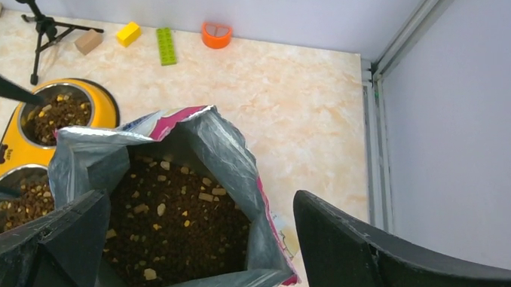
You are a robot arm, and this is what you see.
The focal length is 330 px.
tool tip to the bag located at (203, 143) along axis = 13.0 centimetres
